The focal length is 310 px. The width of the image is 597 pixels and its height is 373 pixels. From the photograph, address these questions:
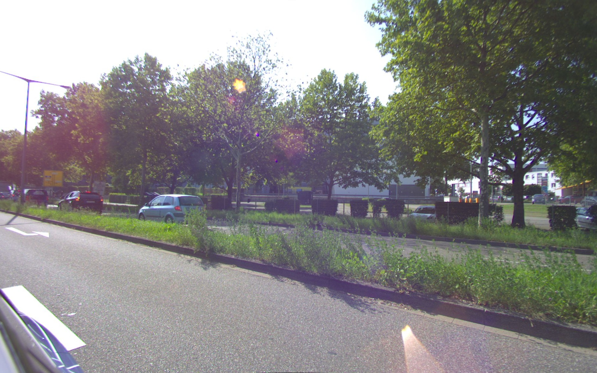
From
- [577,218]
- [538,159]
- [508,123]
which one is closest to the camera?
[508,123]

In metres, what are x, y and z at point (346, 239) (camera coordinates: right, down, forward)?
(1.89, 1.88, 11.20)

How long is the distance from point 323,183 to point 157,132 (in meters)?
15.8

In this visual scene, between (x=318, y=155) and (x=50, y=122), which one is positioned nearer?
(x=318, y=155)

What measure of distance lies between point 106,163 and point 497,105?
130ft

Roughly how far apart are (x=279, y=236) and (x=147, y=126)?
20990mm

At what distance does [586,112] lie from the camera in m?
10.5

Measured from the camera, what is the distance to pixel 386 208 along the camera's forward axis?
22171 mm

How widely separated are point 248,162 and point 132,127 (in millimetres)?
10941

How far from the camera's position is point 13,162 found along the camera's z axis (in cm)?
5425

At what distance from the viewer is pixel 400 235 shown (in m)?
12.0

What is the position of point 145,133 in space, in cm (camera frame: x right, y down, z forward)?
(-1474, -499, 3075)

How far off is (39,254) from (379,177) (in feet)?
79.5

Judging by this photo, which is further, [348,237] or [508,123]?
[508,123]

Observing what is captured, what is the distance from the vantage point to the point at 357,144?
26420 mm

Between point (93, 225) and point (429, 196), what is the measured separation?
252 ft

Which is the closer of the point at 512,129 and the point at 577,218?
the point at 577,218

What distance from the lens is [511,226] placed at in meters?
10.5

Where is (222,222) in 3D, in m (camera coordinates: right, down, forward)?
(-2.01, 1.02, 8.69)

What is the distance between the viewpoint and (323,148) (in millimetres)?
27831

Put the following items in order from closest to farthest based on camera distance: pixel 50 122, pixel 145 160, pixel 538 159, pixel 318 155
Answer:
pixel 538 159 → pixel 318 155 → pixel 145 160 → pixel 50 122

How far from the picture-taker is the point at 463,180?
7515 centimetres

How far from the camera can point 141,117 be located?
2673 cm
